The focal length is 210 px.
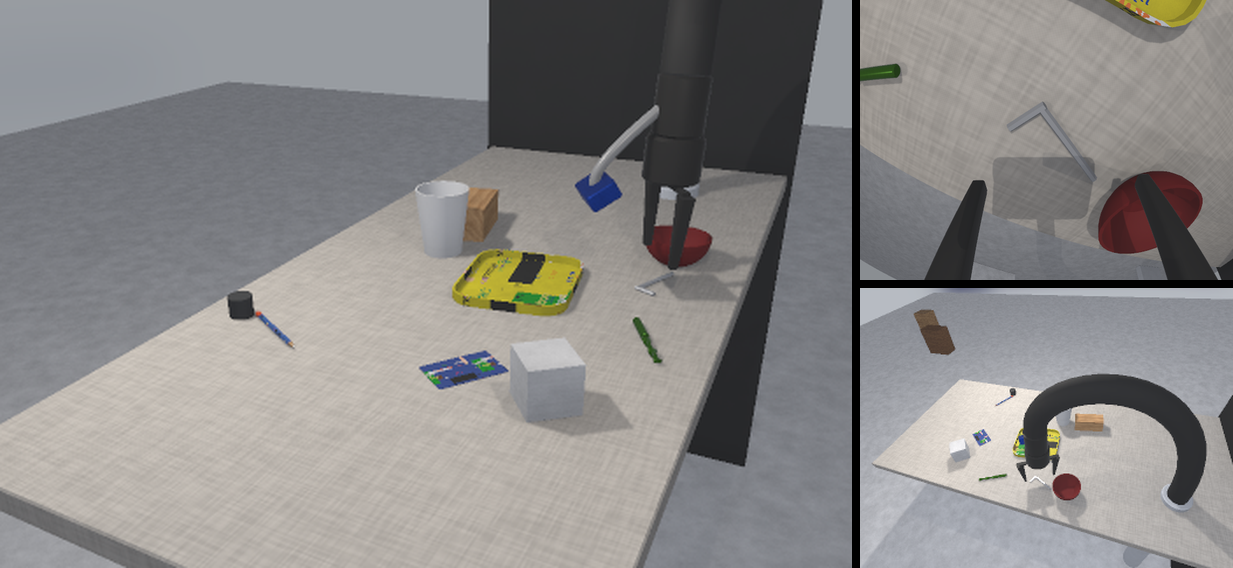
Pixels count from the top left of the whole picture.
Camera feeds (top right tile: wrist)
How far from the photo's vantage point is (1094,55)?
120mm

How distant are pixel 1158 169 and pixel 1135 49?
0.107 m

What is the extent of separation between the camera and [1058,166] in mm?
165

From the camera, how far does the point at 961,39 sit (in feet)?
0.373

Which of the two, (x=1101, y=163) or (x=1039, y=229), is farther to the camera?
(x=1039, y=229)

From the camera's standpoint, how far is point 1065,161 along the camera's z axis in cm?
16.3

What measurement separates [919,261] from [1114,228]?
259.2 cm

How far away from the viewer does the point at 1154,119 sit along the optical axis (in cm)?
14.2

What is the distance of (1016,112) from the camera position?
0.141 meters

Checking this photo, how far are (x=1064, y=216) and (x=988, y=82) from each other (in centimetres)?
14.3

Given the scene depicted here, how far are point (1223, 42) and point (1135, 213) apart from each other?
17.5 cm

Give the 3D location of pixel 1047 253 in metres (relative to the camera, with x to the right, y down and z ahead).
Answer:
(0.005, 0.902, 1.526)

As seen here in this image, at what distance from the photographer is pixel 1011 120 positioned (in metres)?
0.144

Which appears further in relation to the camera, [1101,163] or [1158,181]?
[1101,163]

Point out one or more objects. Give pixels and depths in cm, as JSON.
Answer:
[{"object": "bowl", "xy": [1132, 218], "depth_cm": 19.1}, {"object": "hex key", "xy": [1057, 131], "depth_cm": 14.2}]

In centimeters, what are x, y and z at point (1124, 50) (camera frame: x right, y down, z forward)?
(4.9, -5.5, 11.7)

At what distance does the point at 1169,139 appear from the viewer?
0.152 meters
